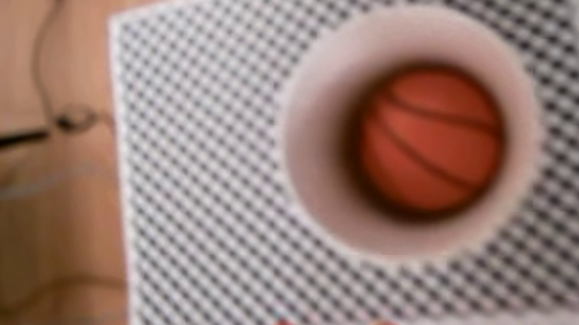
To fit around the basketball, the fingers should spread 6.9 centimeters.
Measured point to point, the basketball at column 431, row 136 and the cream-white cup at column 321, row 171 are 4.8 centimeters apart.
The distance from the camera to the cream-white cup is 19.5 centimeters.
